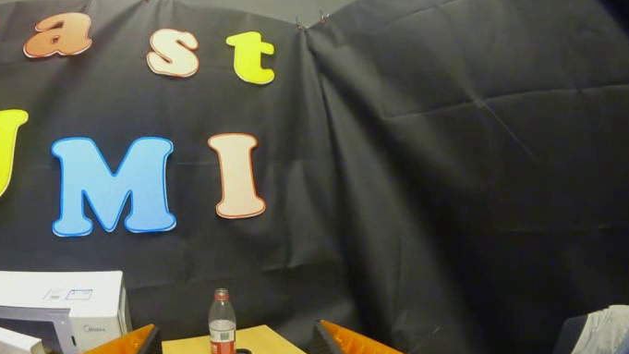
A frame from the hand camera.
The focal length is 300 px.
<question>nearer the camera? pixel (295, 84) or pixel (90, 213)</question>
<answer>pixel (90, 213)</answer>
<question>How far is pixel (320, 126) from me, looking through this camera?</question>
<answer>1.075 meters</answer>
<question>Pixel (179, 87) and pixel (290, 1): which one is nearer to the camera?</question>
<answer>pixel (179, 87)</answer>
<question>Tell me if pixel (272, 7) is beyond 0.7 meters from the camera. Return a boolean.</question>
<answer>true</answer>
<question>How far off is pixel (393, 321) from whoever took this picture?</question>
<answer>0.797 meters</answer>
